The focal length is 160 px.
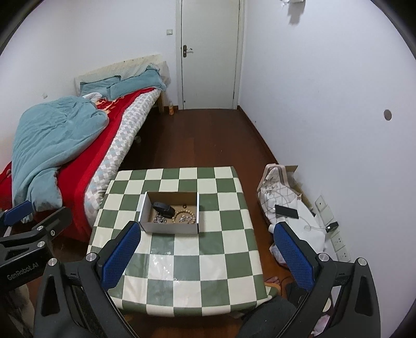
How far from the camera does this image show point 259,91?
4.990 ft

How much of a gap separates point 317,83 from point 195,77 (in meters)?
1.769

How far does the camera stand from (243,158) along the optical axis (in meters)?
1.480

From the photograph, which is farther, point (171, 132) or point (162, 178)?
point (171, 132)

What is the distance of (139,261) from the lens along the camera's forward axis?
39.9 centimetres

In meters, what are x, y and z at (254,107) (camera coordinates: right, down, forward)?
(0.572, -0.830, 1.754)

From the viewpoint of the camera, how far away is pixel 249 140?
68.08 inches

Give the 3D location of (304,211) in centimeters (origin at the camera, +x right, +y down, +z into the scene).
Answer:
(57.6, 20.3, 81.0)

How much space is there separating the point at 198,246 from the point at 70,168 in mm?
719

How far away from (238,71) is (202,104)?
77.2cm

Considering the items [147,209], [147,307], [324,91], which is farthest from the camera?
[324,91]

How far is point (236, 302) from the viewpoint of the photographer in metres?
0.326

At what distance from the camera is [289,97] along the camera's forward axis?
100.2cm

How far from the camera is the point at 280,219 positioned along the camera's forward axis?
2.593 ft

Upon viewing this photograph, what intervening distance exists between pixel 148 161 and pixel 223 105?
1.569m

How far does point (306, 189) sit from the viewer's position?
922 millimetres

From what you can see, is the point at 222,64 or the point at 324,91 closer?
the point at 324,91
